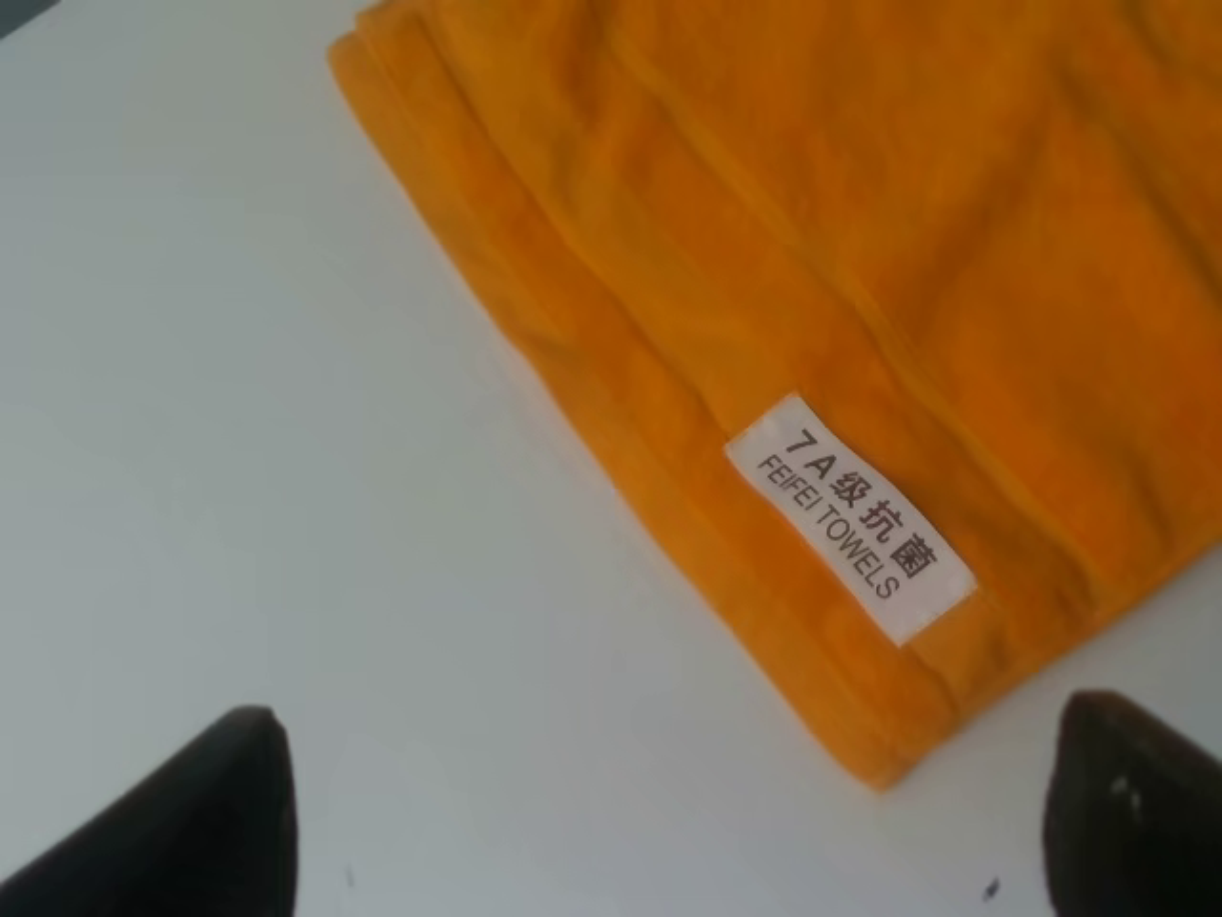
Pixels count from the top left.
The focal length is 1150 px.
the white label at (850, 514) tip-to-tip length: 79 millimetres
the white label at (850, 514) grip opening: 30 millimetres
